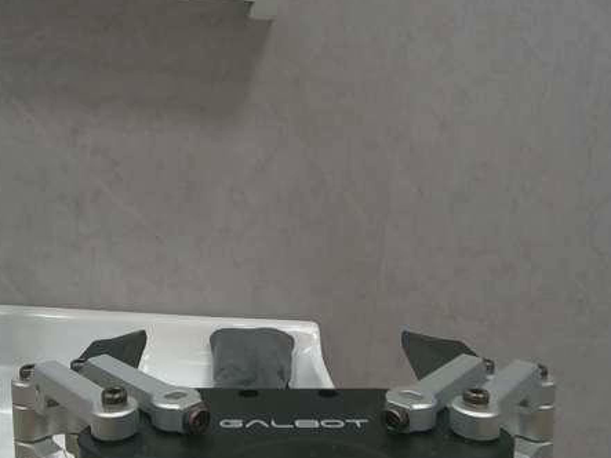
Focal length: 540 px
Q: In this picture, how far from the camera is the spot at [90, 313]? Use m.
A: 0.621
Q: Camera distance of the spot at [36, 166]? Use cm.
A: 59.0
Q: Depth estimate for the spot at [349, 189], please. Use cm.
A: 67.1
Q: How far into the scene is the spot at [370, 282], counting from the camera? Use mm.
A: 703
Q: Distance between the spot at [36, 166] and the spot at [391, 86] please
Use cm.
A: 42.8
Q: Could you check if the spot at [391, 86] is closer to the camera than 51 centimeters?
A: no
